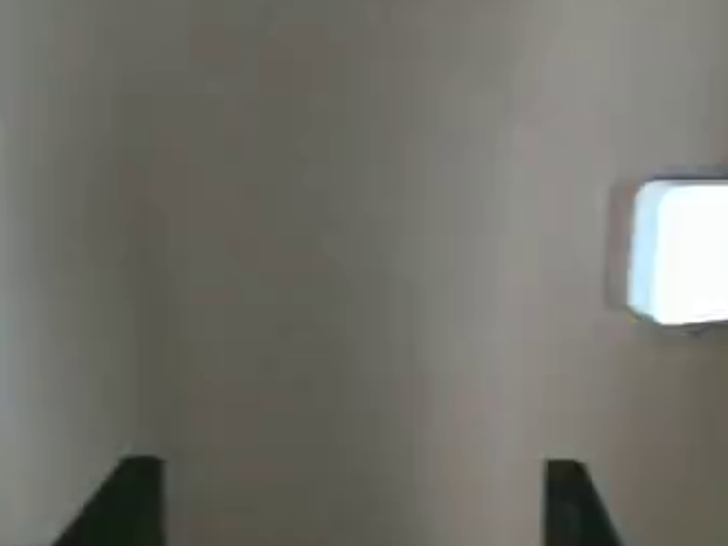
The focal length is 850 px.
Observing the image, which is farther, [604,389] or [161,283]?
[604,389]

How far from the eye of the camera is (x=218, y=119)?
1.408 ft

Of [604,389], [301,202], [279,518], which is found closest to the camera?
[301,202]

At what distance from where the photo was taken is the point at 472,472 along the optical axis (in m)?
0.527

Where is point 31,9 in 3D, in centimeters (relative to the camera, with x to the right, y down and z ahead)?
(-15.3, -12.2, 39.0)

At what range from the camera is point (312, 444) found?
486 mm

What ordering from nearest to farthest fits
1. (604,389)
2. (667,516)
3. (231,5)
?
(231,5)
(604,389)
(667,516)

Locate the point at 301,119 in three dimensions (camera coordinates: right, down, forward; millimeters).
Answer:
(-32, -81, 443)

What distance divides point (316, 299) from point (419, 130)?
109mm

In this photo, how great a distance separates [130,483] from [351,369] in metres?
0.346

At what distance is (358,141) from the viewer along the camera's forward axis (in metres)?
0.456

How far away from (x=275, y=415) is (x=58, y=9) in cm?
23.5

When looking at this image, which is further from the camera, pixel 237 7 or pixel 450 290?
pixel 450 290

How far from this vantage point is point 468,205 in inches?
19.15

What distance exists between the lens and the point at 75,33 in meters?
0.398

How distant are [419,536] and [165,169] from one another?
267 mm

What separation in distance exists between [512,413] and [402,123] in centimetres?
19.3

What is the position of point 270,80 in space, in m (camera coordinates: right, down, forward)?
(-0.048, -0.099, 0.434)

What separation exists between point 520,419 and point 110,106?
303 millimetres

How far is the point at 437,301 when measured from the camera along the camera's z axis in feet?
1.619

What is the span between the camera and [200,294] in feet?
1.464

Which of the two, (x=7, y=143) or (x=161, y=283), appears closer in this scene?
(x=7, y=143)

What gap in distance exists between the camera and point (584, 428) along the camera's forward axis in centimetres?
54.9
